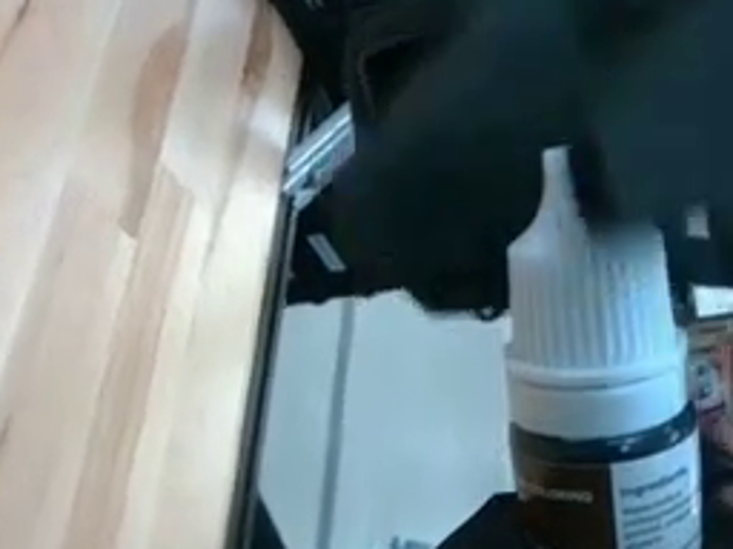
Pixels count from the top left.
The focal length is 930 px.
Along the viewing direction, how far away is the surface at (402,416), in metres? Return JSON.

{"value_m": 2.76}

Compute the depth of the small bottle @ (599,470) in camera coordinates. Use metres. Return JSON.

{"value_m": 0.08}

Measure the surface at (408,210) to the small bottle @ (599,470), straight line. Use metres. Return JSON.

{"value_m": 0.04}

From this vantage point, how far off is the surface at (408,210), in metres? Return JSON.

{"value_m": 0.10}

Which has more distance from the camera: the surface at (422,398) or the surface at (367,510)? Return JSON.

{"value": "surface at (422,398)"}

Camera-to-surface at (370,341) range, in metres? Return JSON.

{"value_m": 2.68}

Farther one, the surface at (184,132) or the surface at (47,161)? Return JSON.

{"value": "surface at (184,132)"}

